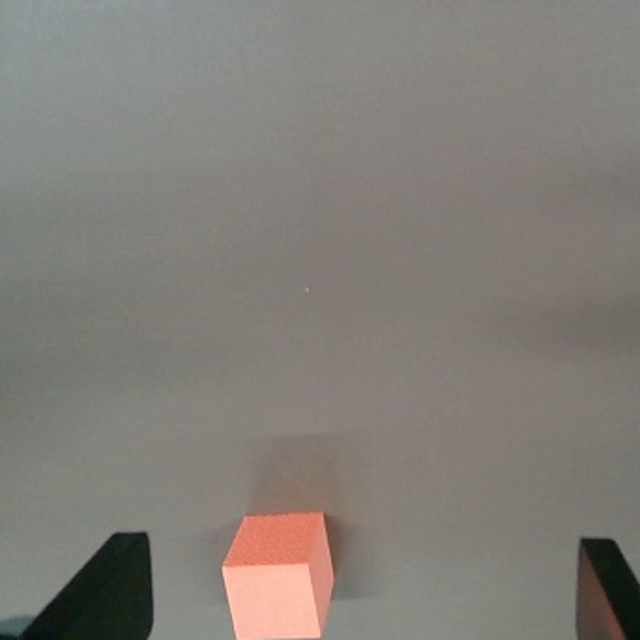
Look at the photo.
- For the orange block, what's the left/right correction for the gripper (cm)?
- left: 8 centimeters
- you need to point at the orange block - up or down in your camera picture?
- down
